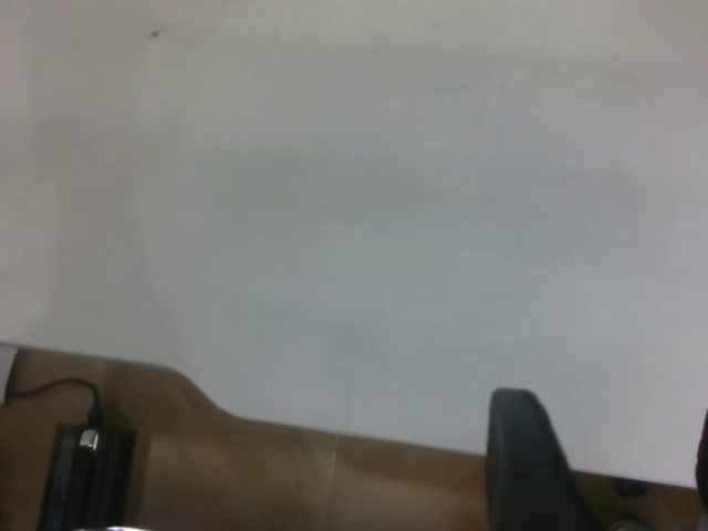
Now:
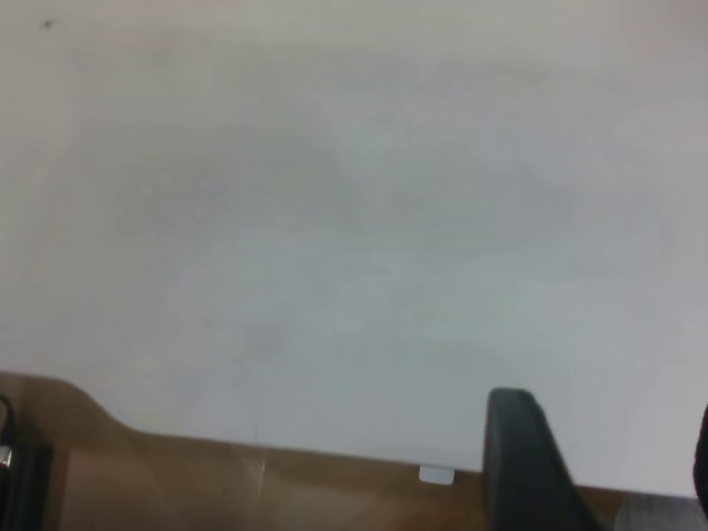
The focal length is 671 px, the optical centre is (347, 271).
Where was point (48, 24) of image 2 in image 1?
[155, 34]
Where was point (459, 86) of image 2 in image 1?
[547, 86]
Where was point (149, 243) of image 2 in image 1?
[246, 240]
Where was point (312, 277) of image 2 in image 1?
[399, 273]
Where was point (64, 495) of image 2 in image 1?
[145, 478]
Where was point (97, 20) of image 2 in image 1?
[198, 29]
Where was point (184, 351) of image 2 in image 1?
[278, 342]
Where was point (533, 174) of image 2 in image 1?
[623, 173]
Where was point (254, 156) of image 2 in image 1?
[344, 157]
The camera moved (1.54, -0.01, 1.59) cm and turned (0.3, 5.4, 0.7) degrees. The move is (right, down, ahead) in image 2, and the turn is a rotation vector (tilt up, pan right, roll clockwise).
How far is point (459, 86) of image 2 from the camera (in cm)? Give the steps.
Same point in image 1: (547, 86)
Lens distortion: small
Corrected for the turn = (547, 86) rotated by (-0.3, -5.4, -0.7) degrees = (477, 92)
Disparity in x = 477 - 459 = 18 px
Pixels from centre = 477 - 347 = 130 px
Depth = (focal length * move right - pixels from centre * move ahead) / disparity = (671 * 1.54 - 130 * 1.59) / 18 = (1033.34 - 206.7) / 18 = 826.64 / 18 = 45.9 cm
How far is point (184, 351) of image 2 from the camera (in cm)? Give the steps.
Same point in image 1: (278, 342)
Lens distortion: small
Corrected for the turn = (278, 342) rotated by (-0.3, -5.4, -0.7) degrees = (214, 348)
Disparity in x = 214 - 184 = 30 px
Pixels from centre = 214 - 347 = -133 px
Depth = (focal length * move right - pixels from centre * move ahead) / disparity = (671 * 1.54 - (-133) * 1.59) / 30 = (1033.34 - (-211.47)) / 30 = 1244.81 / 30 = 41.5 cm
